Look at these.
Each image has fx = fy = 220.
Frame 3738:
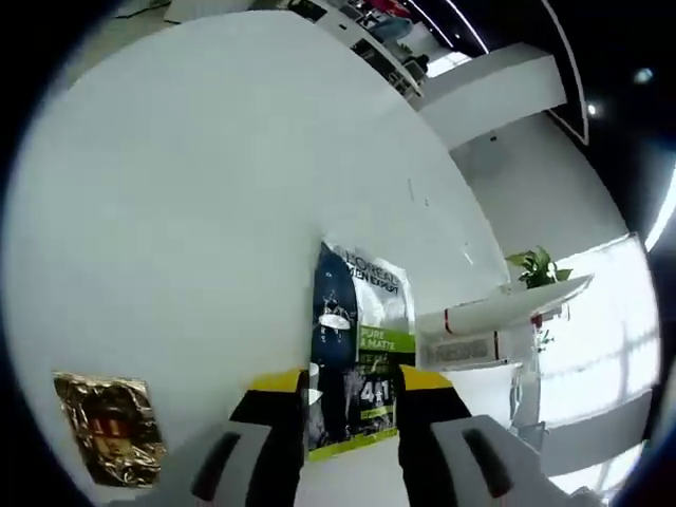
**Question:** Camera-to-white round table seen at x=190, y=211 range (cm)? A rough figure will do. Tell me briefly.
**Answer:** About 10 centimetres from the camera.

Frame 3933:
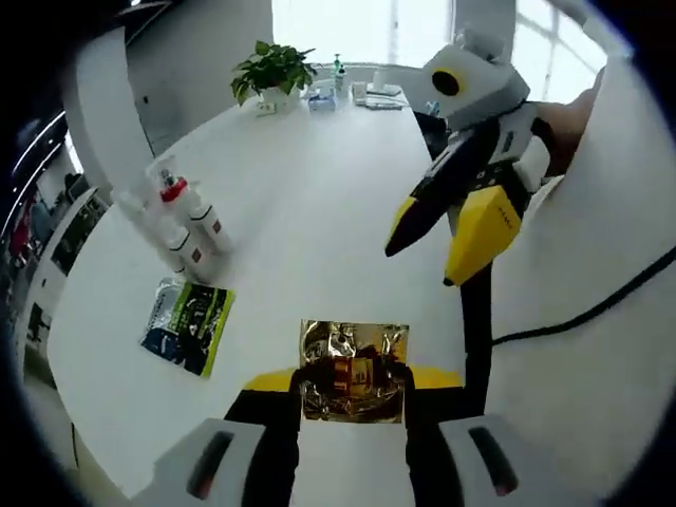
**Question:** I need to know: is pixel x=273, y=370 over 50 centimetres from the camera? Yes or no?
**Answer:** No.

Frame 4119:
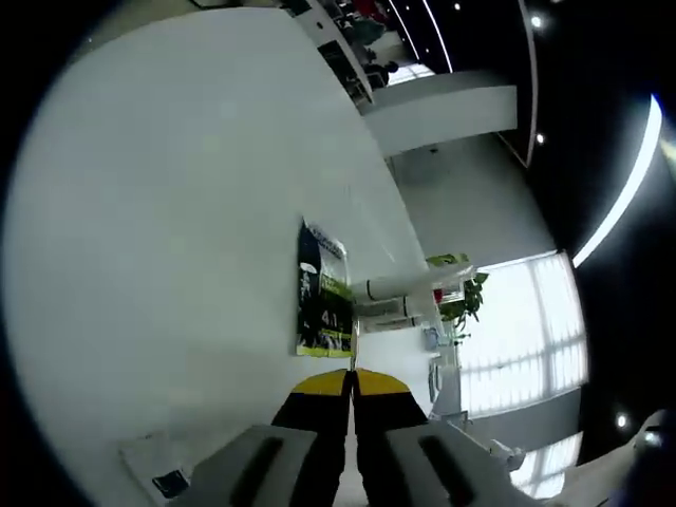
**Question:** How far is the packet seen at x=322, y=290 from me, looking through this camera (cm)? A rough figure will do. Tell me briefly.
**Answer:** Roughly 26 centimetres from the viewpoint.

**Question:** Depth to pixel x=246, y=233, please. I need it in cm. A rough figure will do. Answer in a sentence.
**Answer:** I'd say 17 centimetres.

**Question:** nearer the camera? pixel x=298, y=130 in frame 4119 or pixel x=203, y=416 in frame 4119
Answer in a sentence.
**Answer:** Pixel x=203, y=416 in frame 4119 is the nearer one.

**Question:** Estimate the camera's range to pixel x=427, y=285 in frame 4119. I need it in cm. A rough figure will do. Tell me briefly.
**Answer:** Maybe 27 centimetres.

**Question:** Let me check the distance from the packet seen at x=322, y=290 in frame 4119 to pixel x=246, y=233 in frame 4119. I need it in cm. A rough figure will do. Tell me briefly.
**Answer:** Somewhere around 12 centimetres.

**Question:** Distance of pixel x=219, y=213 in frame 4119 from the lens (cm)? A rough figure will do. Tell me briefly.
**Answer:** Depth: 15 centimetres.

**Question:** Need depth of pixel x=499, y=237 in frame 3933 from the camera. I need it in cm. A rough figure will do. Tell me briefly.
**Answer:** 8 centimetres, roughly.

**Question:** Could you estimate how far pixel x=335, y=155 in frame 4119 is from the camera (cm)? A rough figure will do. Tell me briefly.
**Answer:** Around 40 centimetres.

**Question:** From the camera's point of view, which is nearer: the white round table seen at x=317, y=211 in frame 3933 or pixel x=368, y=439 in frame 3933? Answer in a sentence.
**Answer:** I'd say pixel x=368, y=439 in frame 3933.

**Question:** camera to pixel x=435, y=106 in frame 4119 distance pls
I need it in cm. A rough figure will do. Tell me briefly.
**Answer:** Somewhere near 189 centimetres.

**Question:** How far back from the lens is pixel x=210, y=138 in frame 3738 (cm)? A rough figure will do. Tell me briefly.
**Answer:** 12 centimetres or so.

